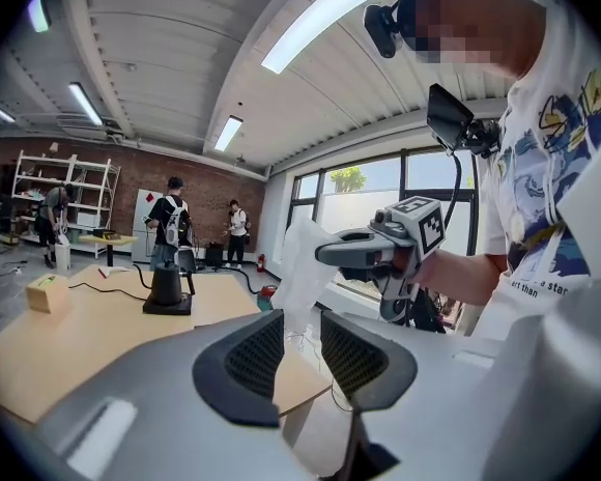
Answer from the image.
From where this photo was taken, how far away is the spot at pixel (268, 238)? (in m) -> Around 4.02 metres.
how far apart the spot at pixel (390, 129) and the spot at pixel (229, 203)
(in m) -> Just about 3.89 metres.
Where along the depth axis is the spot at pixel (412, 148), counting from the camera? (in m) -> The spot at pixel (412, 148) sits about 1.73 metres away.
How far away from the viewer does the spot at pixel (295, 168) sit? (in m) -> The depth is 3.41 metres.
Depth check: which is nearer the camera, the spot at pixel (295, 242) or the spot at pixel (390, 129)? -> The spot at pixel (295, 242), I think.
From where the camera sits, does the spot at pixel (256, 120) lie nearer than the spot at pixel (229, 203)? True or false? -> true
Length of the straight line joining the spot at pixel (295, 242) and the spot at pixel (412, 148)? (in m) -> About 2.56 metres, straight-line.
